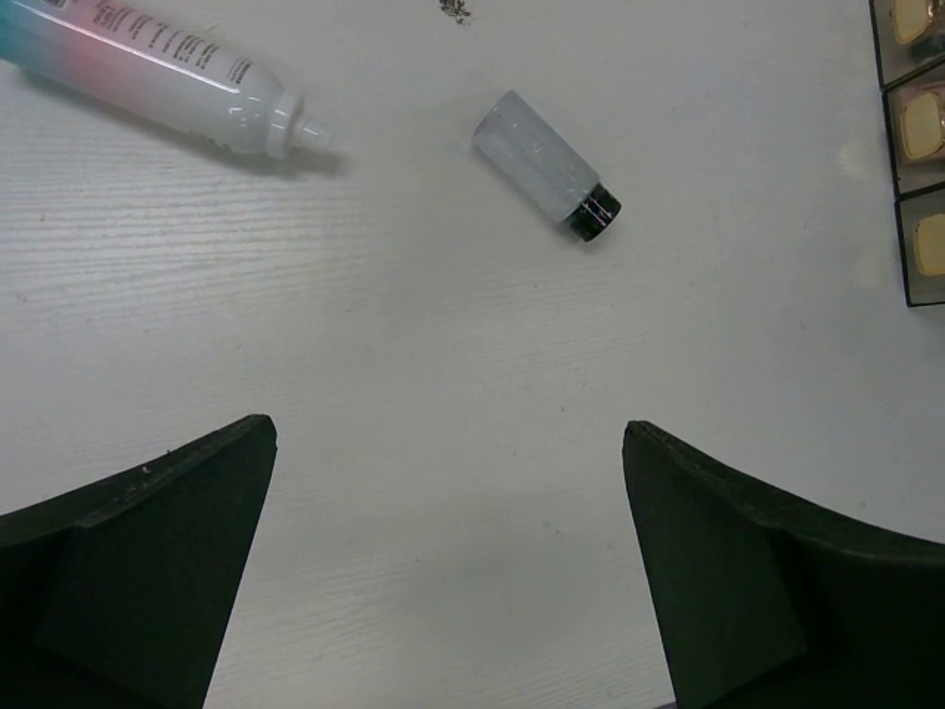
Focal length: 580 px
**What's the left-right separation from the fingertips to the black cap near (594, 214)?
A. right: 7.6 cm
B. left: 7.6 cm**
A

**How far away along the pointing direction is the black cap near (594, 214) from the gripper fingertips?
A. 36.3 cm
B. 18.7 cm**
B

